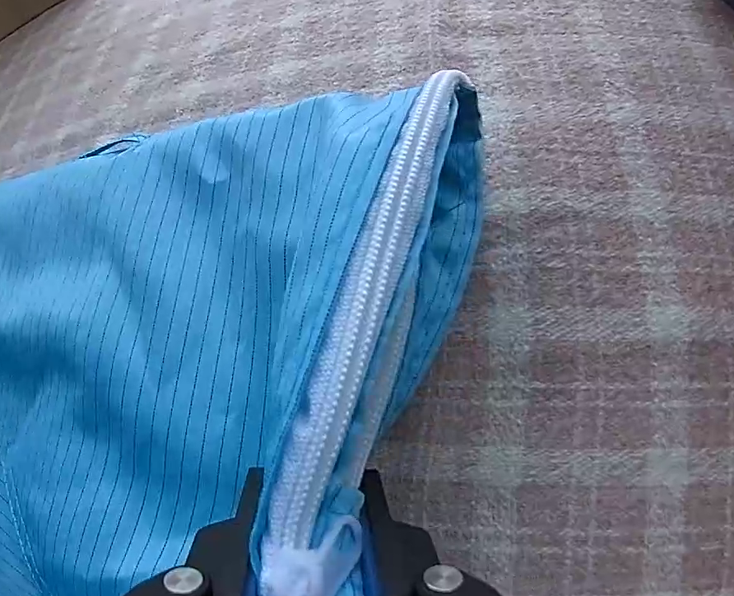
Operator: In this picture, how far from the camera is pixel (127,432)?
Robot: 5.0 inches.
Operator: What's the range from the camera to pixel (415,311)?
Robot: 4.8 inches.
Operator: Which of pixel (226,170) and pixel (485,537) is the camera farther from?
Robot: Pixel (226,170).
